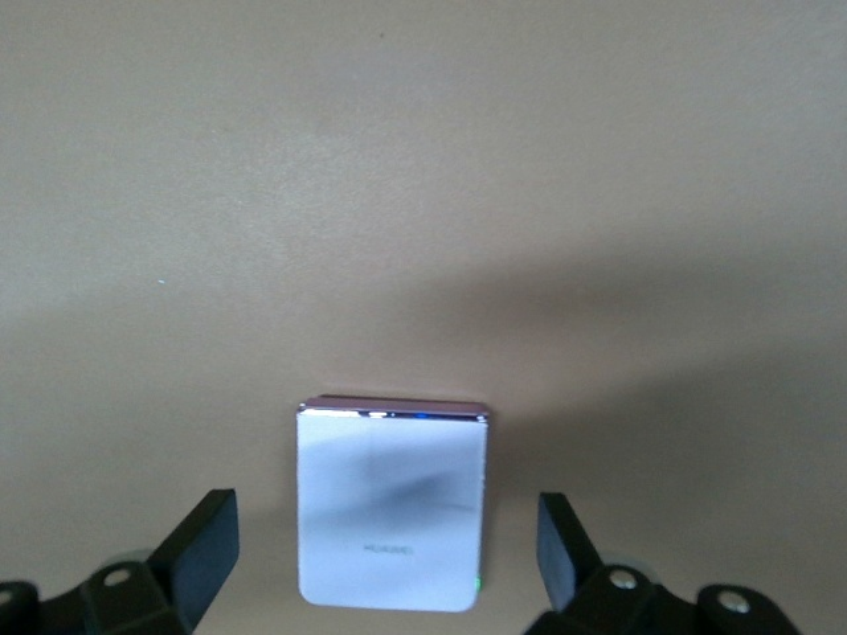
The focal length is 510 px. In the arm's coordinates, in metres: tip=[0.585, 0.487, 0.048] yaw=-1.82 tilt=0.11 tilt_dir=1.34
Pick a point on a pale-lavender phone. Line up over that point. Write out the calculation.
Pale-lavender phone: at (392, 502)
Where the gripper would land: (408, 461)
Gap right in the image ≈ -0.007 m
Gap up in the image ≈ -0.017 m
Image right, in the arm's axes = (cos(yaw), sin(yaw)) = (cos(-1.82), sin(-1.82)) = (-0.247, -0.969)
Image up, in the arm's axes = (-sin(yaw), cos(yaw)) = (0.969, -0.247)
Move = gap right × image right + gap up × image up = -0.007 × (-0.247, -0.969) + (-0.017) × (0.969, -0.247) = (-0.015, 0.011) m
New position = tip + move = (0.585, 0.487) + (-0.015, 0.011) = (0.570, 0.498) m
Distance to move = √((-0.015)² + 0.011²) = 0.019 m
Lined up to begin with (within 0.02 m)? 0.019 < 0.02, so yes
